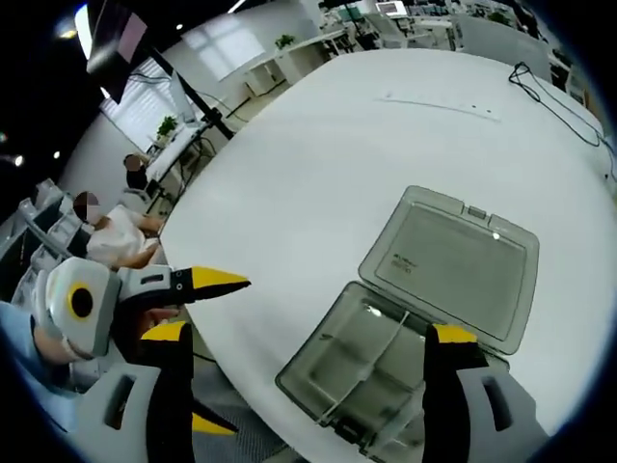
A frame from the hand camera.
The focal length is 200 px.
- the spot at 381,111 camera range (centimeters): 33.6
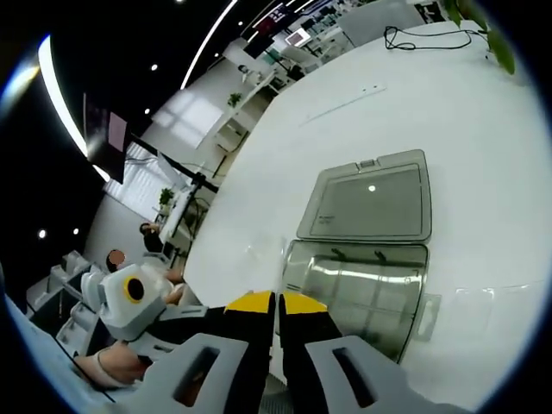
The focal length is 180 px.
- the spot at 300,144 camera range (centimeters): 44.5
